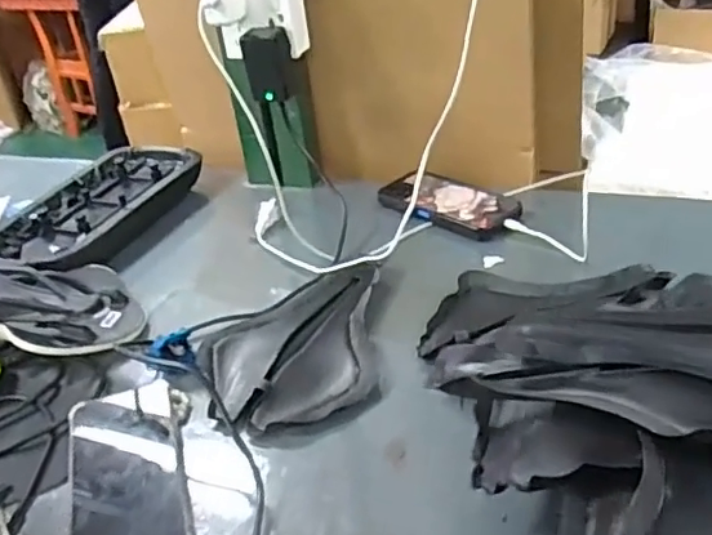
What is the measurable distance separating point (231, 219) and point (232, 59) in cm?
19.7

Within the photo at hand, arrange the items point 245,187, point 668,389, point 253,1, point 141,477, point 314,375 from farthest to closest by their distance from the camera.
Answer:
point 245,187 > point 253,1 > point 314,375 > point 141,477 > point 668,389

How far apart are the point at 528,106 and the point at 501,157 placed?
6.9 cm

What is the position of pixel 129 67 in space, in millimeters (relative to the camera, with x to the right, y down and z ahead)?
(-602, -534, 1946)

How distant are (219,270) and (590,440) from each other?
506 mm

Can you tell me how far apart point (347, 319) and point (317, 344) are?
0.150ft

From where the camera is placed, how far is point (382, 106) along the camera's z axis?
2.940 ft

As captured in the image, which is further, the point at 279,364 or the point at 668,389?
the point at 279,364

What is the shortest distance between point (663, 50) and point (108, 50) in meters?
1.613

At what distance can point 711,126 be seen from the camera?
210.1 centimetres

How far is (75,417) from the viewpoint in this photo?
0.604 meters

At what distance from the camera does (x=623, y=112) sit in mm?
2220

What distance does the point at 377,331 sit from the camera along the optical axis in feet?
2.134

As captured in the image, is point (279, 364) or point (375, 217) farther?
point (375, 217)

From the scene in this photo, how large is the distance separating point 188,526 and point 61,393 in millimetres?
212

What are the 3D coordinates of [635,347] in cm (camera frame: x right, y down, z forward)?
(16.1, 4.6, 40.9)

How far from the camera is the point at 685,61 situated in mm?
2106

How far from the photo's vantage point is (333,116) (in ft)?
3.033

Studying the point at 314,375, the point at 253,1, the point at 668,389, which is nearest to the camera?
the point at 668,389

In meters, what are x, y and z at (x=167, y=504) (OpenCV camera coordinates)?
(-0.130, 0.163, 0.515)

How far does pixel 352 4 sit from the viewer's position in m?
0.823

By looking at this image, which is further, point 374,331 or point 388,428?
point 374,331

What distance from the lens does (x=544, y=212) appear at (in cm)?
84.0
